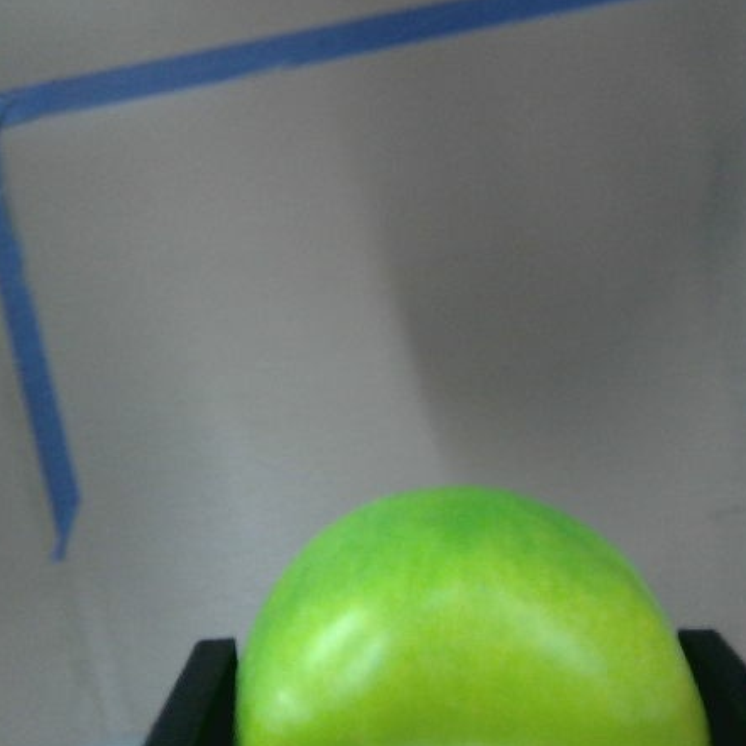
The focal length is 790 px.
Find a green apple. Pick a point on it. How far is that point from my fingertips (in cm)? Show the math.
Where the fingertips would meet: pixel (452, 658), depth ~ 16.0 cm
Green apple: pixel (455, 636), depth ~ 13.1 cm
Forward = object depth - fingertip depth = 13.1 - 16.0 = -2.9 cm
Right of the fingertips ~ -0.2 cm
Down from the fingertips ~ -1.4 cm
Straight-line distance = sqrt(forward**2 + right**2 + down**2) = sqrt((-2.9)**2 + (-0.2)**2 + (-1.4)**2) = 3.2 cm
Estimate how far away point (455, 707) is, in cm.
12.8
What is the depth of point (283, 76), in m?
0.236
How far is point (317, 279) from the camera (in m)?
0.245
